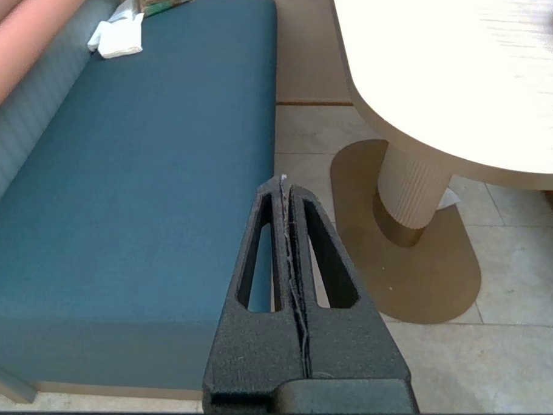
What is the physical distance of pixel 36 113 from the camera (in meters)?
0.785

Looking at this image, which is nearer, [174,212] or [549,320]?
[174,212]

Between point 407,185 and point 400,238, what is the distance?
199 mm

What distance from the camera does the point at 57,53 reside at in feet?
2.861

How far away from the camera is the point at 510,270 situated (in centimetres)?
117.9

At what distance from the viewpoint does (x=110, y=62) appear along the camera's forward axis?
0.990 meters

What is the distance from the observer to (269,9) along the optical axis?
1232mm

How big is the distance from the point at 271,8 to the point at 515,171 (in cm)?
109.5

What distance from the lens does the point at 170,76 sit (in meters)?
0.941

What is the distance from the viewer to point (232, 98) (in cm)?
88.3

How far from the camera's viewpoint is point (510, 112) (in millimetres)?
408

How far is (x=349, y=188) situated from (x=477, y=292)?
1.575ft

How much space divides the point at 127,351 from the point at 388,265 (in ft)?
2.507

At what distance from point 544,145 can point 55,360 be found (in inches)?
29.86

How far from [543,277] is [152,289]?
111.2 centimetres

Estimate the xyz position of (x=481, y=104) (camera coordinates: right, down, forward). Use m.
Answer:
(0.207, -0.105, 0.417)

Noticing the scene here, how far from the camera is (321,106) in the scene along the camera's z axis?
1.657 meters

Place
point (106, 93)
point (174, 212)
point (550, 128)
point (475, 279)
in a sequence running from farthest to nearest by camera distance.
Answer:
point (475, 279) > point (106, 93) > point (174, 212) > point (550, 128)

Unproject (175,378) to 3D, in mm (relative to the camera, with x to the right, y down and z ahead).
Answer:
(-190, 322, 731)

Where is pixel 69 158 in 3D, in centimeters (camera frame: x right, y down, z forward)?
(-40.5, -9.6, 74.4)

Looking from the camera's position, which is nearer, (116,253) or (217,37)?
(116,253)

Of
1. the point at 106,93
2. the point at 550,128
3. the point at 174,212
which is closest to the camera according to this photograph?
the point at 550,128

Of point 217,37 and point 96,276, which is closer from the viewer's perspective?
point 96,276
